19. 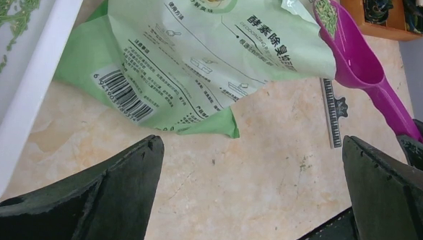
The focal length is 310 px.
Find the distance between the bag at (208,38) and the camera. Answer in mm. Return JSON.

{"estimate_mm": 280}

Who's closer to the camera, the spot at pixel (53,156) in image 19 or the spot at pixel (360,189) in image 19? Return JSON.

{"estimate": "spot at pixel (360,189) in image 19"}

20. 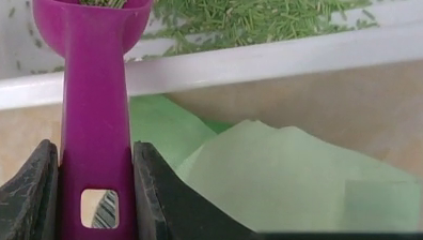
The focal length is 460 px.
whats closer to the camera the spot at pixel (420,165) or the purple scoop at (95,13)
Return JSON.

{"estimate": "purple scoop at (95,13)"}

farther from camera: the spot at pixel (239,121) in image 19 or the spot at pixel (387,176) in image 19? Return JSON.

{"estimate": "spot at pixel (239,121) in image 19"}

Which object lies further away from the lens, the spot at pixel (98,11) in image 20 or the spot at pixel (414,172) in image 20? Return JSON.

{"estimate": "spot at pixel (414,172) in image 20"}

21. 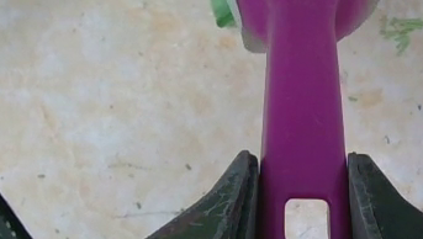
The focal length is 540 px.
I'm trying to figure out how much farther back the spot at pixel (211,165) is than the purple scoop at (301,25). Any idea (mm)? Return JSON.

{"estimate_mm": 244}

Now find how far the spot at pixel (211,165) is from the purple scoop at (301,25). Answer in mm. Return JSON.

{"estimate_mm": 254}

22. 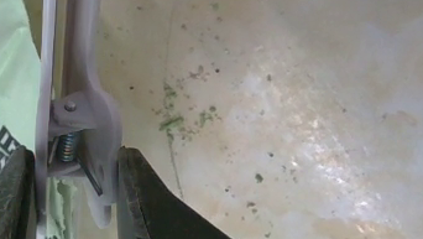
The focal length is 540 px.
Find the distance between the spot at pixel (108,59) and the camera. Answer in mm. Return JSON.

{"estimate_mm": 227}

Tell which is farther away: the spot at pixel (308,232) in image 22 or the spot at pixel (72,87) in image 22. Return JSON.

{"estimate": "spot at pixel (308,232) in image 22"}

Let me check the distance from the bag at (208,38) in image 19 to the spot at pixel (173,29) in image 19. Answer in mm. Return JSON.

{"estimate_mm": 32}

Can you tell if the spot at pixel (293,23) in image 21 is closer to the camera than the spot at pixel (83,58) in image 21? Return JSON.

{"estimate": true}

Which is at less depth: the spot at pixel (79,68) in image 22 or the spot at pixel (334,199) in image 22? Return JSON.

{"estimate": "spot at pixel (79,68) in image 22"}

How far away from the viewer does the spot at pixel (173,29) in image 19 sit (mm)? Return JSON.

{"estimate_mm": 276}

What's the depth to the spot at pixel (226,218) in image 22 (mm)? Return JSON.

{"estimate_mm": 233}

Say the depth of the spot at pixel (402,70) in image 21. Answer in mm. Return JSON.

{"estimate_mm": 374}

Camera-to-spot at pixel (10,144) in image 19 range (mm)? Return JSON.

{"estimate_mm": 211}

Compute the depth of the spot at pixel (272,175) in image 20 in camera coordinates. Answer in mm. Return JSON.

{"estimate_mm": 182}

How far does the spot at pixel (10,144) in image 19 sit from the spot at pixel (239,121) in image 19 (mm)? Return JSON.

{"estimate_mm": 312}

